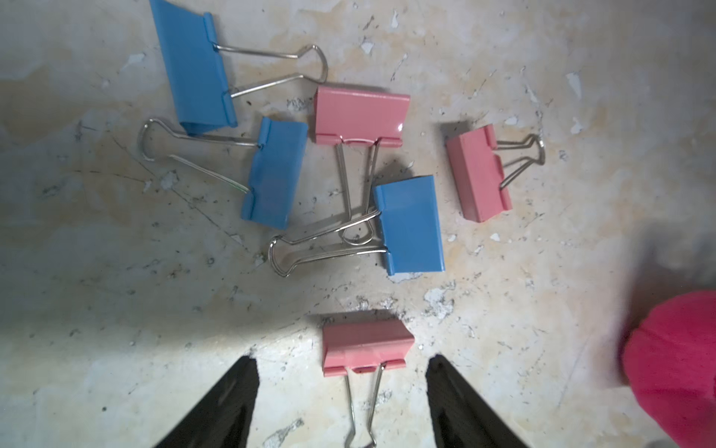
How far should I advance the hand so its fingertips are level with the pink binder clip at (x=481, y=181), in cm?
8.4 cm
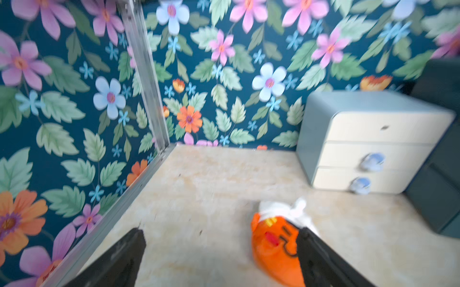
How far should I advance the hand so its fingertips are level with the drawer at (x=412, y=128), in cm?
18.0 cm
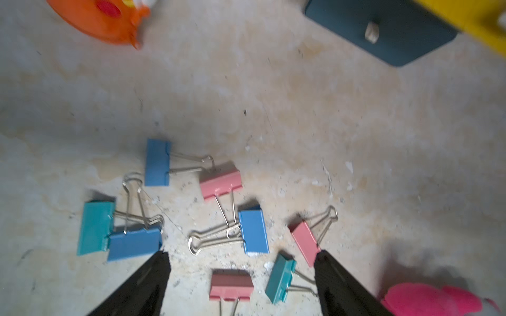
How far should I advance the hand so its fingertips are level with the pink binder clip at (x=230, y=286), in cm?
6.0 cm
